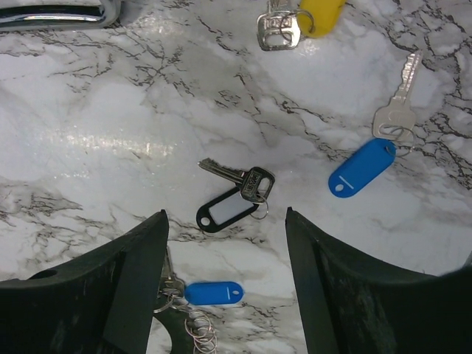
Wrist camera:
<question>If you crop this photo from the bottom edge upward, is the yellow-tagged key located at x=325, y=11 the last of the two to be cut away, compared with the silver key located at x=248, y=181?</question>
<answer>yes</answer>
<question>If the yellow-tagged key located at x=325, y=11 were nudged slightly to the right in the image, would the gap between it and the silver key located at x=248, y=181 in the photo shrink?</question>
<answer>no</answer>
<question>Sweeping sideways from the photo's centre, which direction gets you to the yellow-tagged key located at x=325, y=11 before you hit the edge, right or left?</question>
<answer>right</answer>
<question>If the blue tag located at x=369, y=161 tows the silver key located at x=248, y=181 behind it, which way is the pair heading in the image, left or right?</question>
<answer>right</answer>
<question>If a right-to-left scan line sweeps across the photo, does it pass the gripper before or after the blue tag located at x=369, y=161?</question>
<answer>after</answer>
